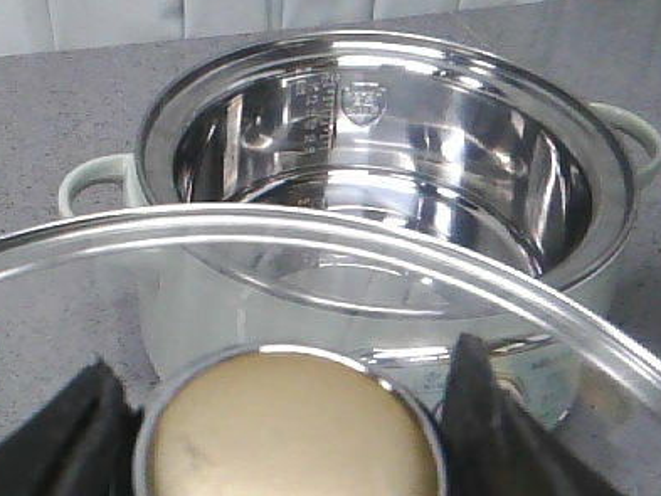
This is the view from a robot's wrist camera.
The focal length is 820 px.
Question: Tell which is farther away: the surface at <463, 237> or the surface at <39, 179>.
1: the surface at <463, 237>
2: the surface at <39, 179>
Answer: 2

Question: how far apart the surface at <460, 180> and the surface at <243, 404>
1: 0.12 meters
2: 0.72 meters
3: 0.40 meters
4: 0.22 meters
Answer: 3

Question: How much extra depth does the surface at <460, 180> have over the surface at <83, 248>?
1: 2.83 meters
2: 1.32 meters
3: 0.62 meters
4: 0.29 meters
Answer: 4

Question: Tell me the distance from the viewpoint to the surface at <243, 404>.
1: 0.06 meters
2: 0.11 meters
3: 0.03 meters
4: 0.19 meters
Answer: 2

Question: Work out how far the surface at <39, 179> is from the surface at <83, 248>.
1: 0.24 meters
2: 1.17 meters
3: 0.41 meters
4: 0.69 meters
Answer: 3

